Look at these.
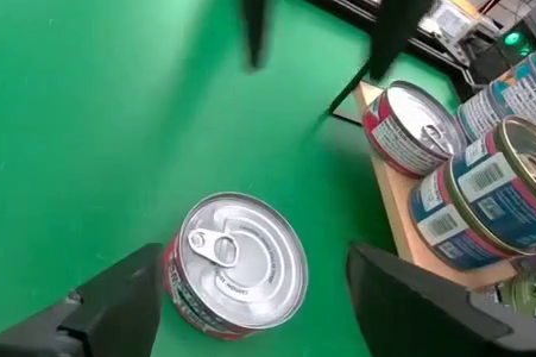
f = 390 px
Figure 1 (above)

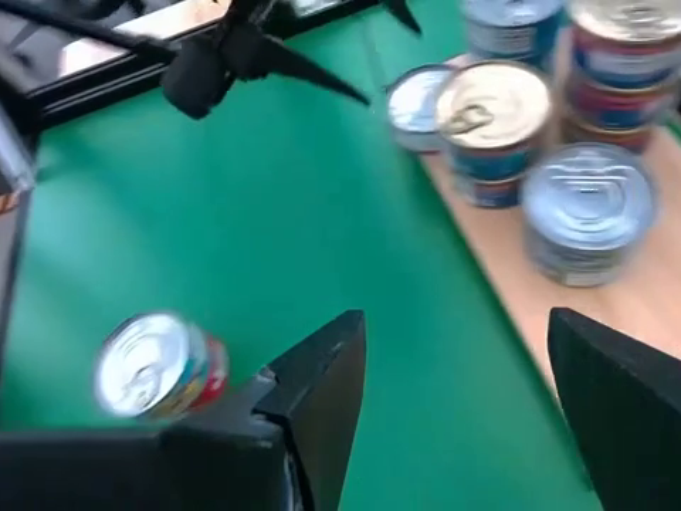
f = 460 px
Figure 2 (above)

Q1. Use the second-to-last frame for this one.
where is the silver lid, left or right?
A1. Right.

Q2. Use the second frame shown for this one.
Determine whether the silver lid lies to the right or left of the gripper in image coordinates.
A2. Right.

